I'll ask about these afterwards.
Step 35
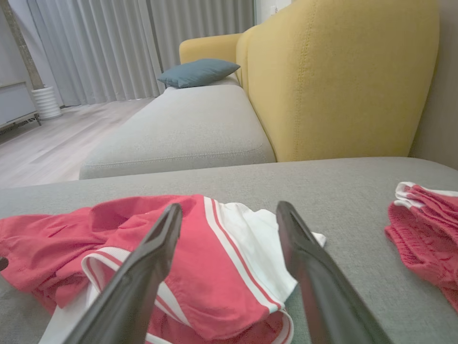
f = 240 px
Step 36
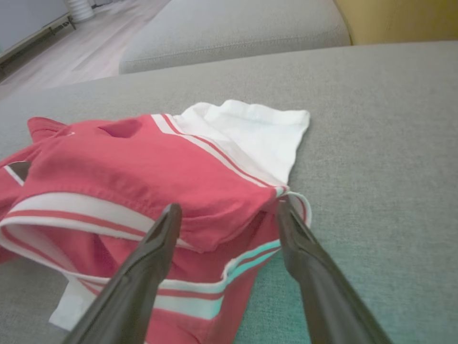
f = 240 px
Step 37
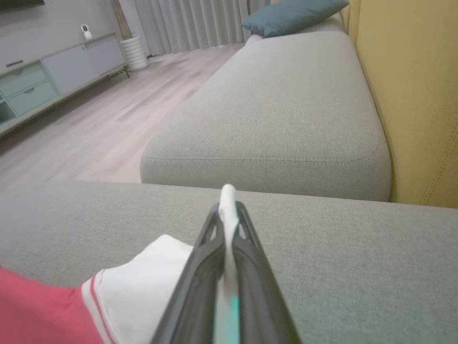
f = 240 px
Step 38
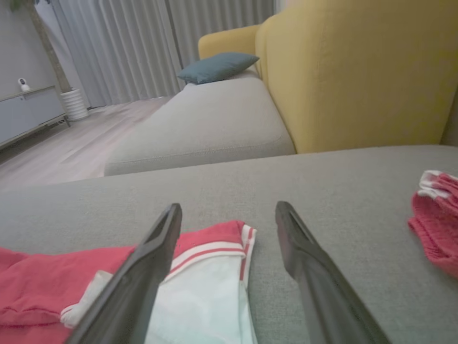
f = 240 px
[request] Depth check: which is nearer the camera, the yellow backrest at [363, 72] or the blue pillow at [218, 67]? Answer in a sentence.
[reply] The closer one is the yellow backrest.
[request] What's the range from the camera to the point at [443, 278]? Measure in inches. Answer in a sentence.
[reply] It's roughly 7.3 inches from the lens.
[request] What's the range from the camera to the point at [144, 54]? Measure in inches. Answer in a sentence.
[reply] It's 139.1 inches away.
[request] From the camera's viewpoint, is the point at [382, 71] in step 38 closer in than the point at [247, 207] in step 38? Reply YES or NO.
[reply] NO.
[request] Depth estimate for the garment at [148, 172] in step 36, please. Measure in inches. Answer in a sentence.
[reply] It's roughly 4.9 inches from the lens.
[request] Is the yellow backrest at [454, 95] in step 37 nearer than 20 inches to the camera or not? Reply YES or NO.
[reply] YES.
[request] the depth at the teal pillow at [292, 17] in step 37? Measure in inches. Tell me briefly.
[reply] 51.3 inches.
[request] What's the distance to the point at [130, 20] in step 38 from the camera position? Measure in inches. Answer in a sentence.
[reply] It's roughly 131.6 inches from the lens.
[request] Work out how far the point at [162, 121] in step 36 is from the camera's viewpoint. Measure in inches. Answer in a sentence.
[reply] Its depth is about 8.3 inches.
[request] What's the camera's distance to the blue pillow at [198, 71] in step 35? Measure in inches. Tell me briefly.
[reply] Roughly 65.1 inches from the viewpoint.
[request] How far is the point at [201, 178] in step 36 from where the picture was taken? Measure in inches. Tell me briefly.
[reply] 5.0 inches.
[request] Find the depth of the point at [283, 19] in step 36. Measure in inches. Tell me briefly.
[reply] Approximately 20.7 inches.
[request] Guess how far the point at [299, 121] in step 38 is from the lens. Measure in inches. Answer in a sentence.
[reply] It's roughly 24.2 inches from the lens.
